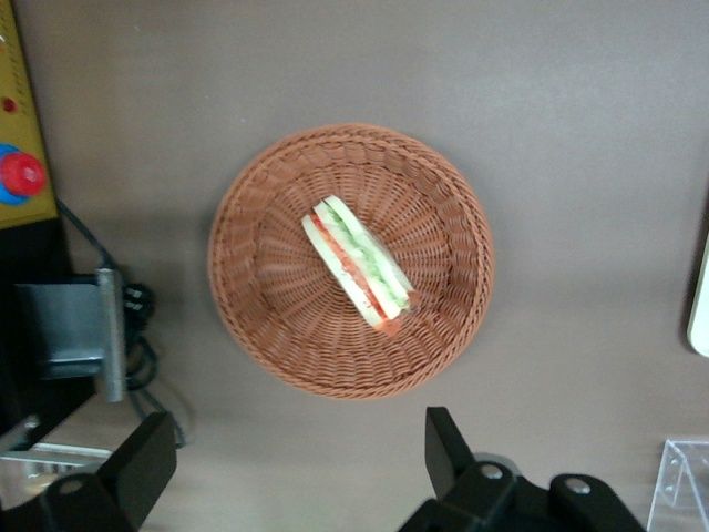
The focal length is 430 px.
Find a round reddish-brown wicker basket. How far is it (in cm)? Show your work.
Pixel: (238, 288)
Endpoints: (258, 157), (446, 365)
Span in pixels = sqrt((446 - 258)^2 + (365 - 157)^2) = 280 px
Actual span ≈ 28.8 cm
Distance from the camera = focal length * actual span / span in pixels = 430 * 28.8 / 280 = 44.2 cm
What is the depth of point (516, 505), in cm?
9.8
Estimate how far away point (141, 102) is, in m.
0.455
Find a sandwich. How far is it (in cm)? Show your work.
Pixel: (360, 266)
Endpoints: (335, 277), (381, 244)
Span in pixels = sqrt((381 - 335)^2 + (277 - 244)^2) = 57 px
Actual span ≈ 5.3 cm
Distance from the camera = focal length * actual span / span in pixels = 430 * 5.3 / 57 = 40.0 cm
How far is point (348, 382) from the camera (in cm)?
48.6
